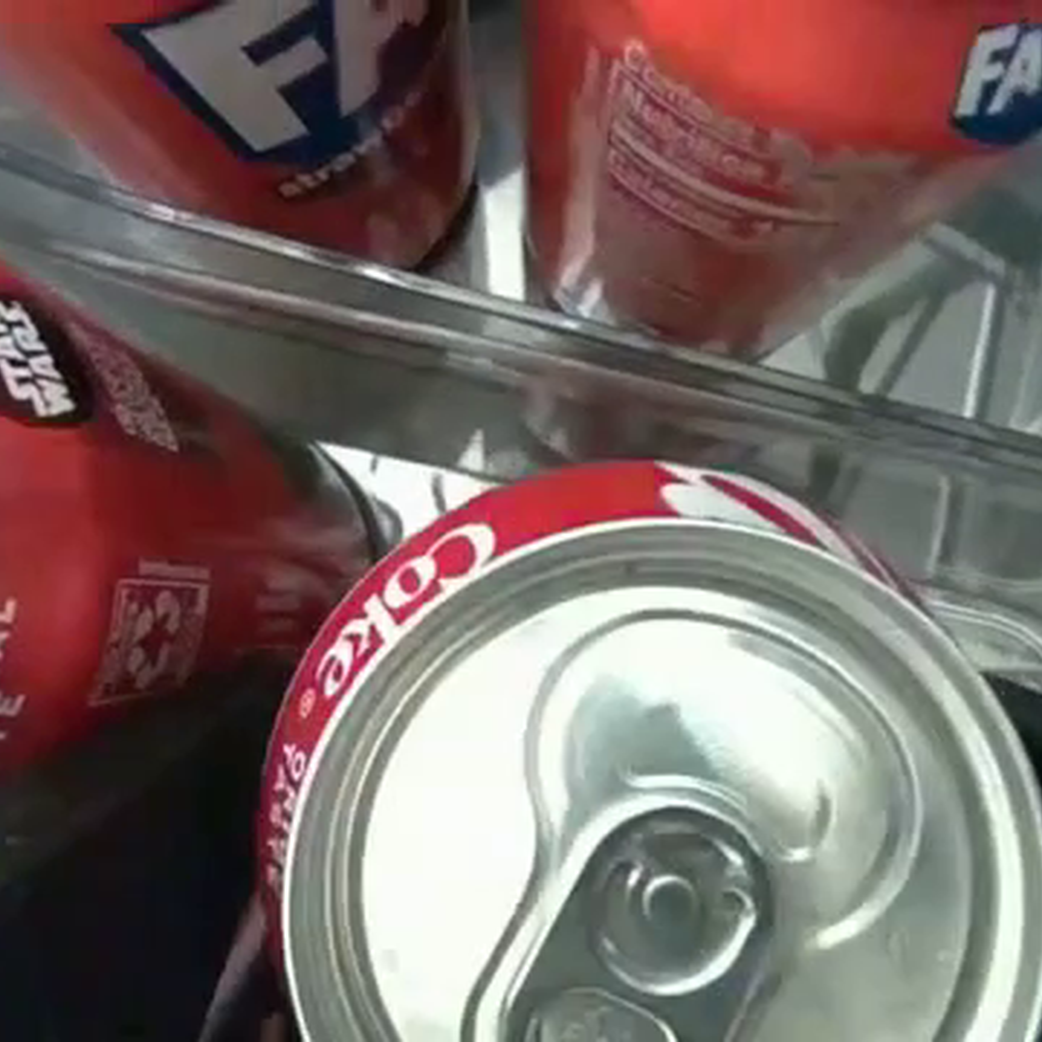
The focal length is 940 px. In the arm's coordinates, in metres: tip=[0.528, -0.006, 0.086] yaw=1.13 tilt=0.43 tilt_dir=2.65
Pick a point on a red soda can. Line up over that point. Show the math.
Red soda can: pixel (661, 782)
Going straight down, the gripper lands at: (609, 695)
Gap right in the picture ≈ -0.001 m
Gap up in the picture ≈ -0.003 m
Picture right, in the arm's axes = (cos(yaw), sin(yaw)) = (cos(1.13), sin(1.13)) = (0.427, 0.904)
Picture up, in the arm's axes = (-sin(yaw), cos(yaw)) = (-0.904, 0.427)
Move = gap right · picture right + gap up · picture up = -0.001 · (0.427, 0.904) + (-0.003) · (-0.904, 0.427) = (0.002, -0.002) m
Goal = tip + move = (0.528, -0.006) + (0.002, -0.002) = (0.530, -0.008) m
Distance to move = √(0.002² + (-0.002)²) = 0.003 m
Lined up already (within 0.02 m)? 0.003 < 0.02, so yes
